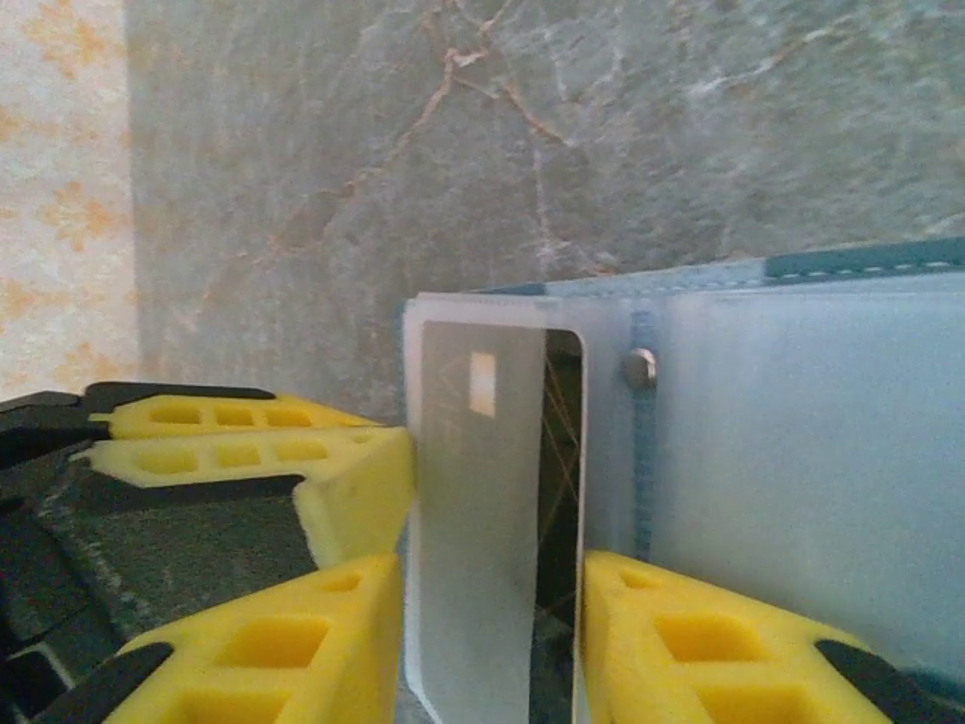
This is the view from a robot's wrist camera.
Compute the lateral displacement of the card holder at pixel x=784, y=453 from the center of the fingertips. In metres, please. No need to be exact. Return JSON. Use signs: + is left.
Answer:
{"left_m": -0.04}
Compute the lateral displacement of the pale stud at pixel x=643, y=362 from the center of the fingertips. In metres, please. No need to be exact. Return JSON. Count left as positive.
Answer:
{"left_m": -0.02}
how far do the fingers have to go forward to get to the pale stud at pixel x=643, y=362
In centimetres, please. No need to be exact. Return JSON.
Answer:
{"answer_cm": 1}
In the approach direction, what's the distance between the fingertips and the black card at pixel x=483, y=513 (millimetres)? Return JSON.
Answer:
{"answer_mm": 18}
